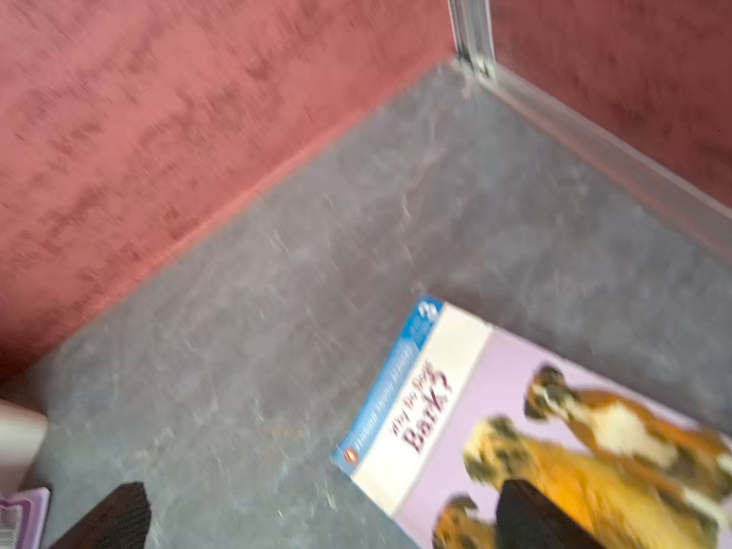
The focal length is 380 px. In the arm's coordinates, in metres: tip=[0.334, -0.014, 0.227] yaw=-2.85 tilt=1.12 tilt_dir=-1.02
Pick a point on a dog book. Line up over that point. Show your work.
Dog book: pixel (481, 412)
Where the gripper would land: (466, 541)
Gap right in the picture ≈ 0.027 m
Gap up in the picture ≈ 0.072 m
Picture right, in the arm's axes = (cos(yaw), sin(yaw)) = (cos(-2.85), sin(-2.85)) = (-0.958, -0.287)
Picture up, in the arm's axes = (-sin(yaw), cos(yaw)) = (0.287, -0.958)
Move = gap right × picture right + gap up × picture up = 0.027 × (-0.958, -0.287) + 0.072 × (0.287, -0.958) = (-0.005, -0.077) m
New position = tip + move = (0.334, -0.014) + (-0.005, -0.077) = (0.329, -0.091) m
Length of the move = √((-0.005)² + (-0.077)²) = 0.077 m
Lined up before moving (within 0.02 m)? 0.077 ≥ 0.02, so no
